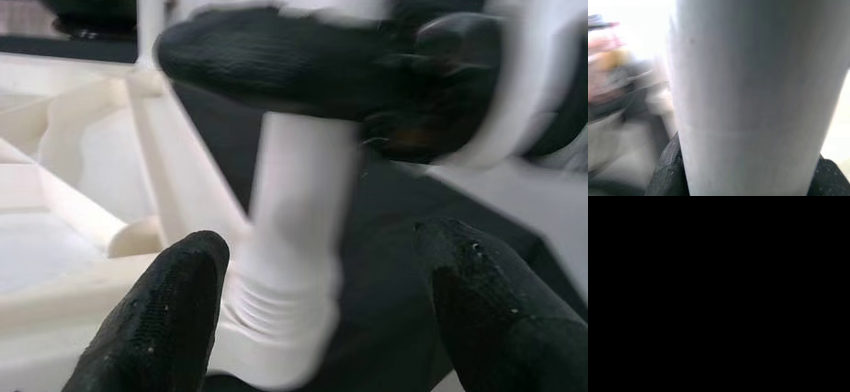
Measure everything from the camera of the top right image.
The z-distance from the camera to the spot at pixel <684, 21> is 4.4 cm.
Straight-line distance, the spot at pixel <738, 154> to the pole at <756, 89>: 2.4 cm.
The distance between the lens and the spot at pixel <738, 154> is 5.5 cm.
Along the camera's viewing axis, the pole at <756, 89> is 4.6 cm out.
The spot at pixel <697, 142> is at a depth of 5.9 cm.
